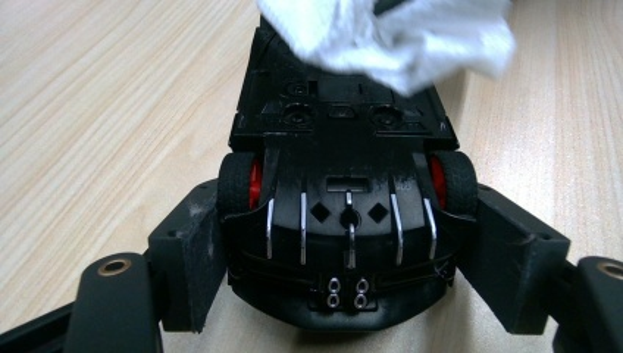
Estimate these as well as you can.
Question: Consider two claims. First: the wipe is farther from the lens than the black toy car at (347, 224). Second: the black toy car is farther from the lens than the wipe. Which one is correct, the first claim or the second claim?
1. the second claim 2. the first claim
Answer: 2.

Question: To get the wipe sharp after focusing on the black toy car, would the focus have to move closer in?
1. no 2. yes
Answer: 1.

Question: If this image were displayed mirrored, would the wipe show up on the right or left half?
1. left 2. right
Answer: 1.

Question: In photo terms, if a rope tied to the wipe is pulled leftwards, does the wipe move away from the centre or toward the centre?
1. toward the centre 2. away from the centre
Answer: 1.

